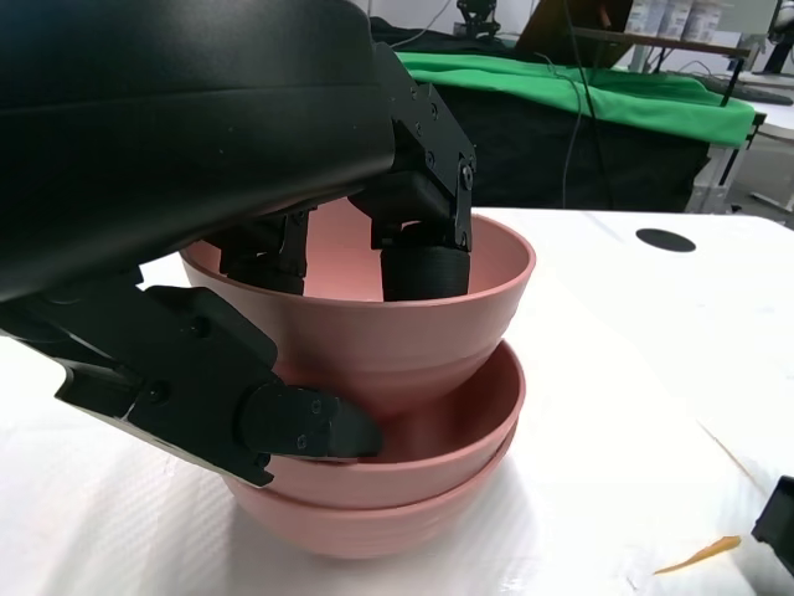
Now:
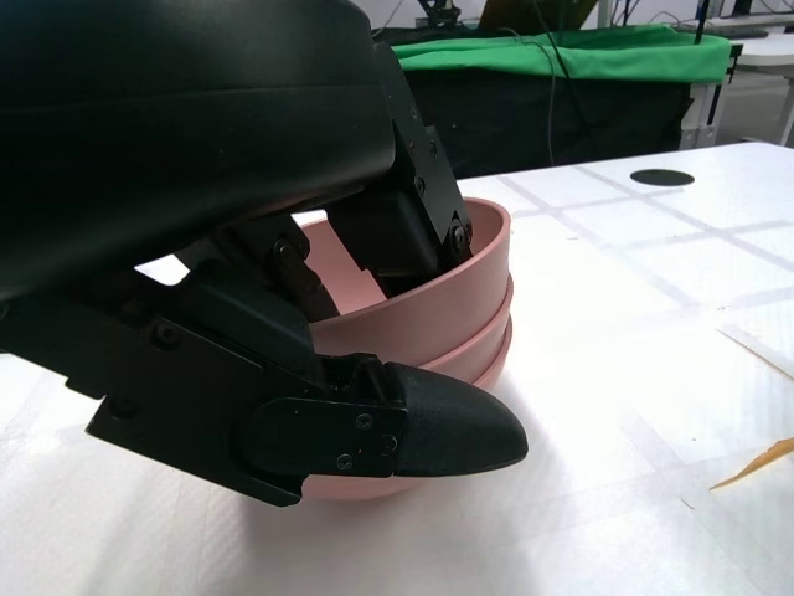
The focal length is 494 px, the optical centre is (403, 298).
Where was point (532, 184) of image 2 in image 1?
[541, 224]
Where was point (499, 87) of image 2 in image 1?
[525, 115]
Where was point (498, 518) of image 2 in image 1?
[458, 569]
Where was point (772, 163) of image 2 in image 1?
[772, 242]
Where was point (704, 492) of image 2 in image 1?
[648, 574]
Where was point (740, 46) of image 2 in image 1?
[763, 115]
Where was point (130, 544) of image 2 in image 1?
[117, 540]
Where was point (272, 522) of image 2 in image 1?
[251, 539]
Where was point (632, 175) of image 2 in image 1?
[637, 232]
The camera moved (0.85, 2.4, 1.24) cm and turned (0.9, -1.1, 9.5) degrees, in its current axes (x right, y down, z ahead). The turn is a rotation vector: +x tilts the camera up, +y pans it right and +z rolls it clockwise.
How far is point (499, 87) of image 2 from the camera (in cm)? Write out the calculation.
In image 1: (525, 115)
Lens distortion: small
Without the rotation = (525, 115) rotated by (-0.9, 1.1, -9.5) degrees = (503, 105)
Disparity in y = 105 - 87 = 18 px
Pixels from centre = 105 - 298 = -193 px
Depth = (focal length · move down - pixels from centre · move ahead) / disparity = (494 · 2.4 - (-193) · 1.24) / 18 = (1185.6 - (-239.32)) / 18 = 1424.92 / 18 = 79.2 cm
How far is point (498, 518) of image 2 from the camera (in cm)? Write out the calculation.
In image 1: (458, 569)
Lens distortion: small
Without the rotation = (458, 569) rotated by (-0.9, 1.1, -9.5) degrees = (513, 566)
Disparity in y = 566 - 518 = 48 px
Pixels from centre = 566 - 298 = 268 px
Depth = (focal length · move down - pixels from centre · move ahead) / disparity = (494 · 2.4 - 268 · 1.24) / 48 = (1185.6 - 332.32) / 48 = 853.28 / 48 = 17.8 cm
